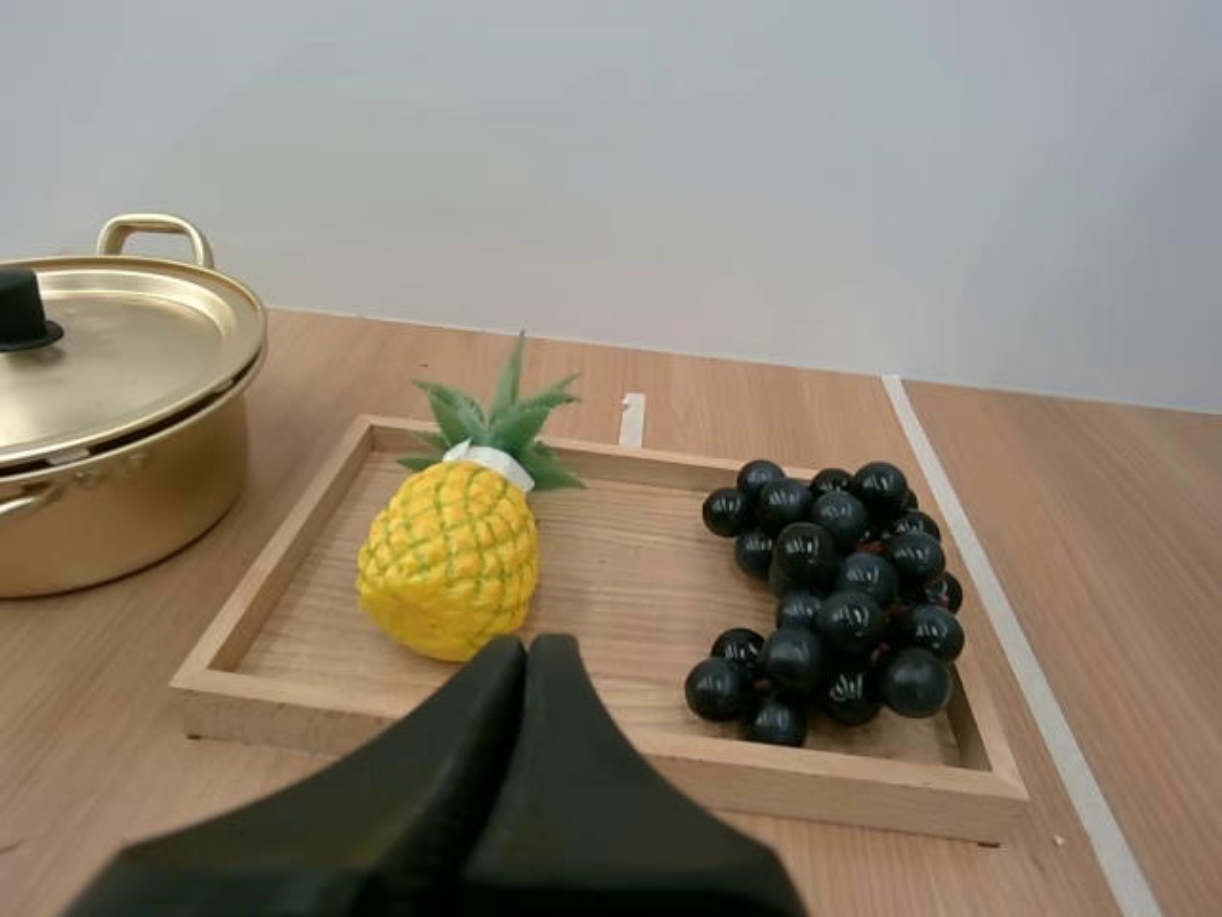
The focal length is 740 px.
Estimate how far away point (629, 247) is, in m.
0.45
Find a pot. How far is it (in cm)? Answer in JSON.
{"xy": [128, 354], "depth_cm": 28.1}
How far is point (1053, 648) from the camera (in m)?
0.30
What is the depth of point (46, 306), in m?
0.31
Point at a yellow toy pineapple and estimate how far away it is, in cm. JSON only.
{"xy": [447, 562], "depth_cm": 22.4}
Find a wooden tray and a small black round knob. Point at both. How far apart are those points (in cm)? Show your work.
Wooden tray: at (291, 669), depth ~ 24.9 cm
Small black round knob: at (27, 329), depth ~ 27.2 cm
Offset in the image plane ~ 16.2 cm
Depth offset = 27.2 - 24.9 = 2.3 cm
Straight-line distance = sqrt(offset in the image plane**2 + depth offset**2) = sqrt(16.2**2 + 2.3**2) = 16.4 cm
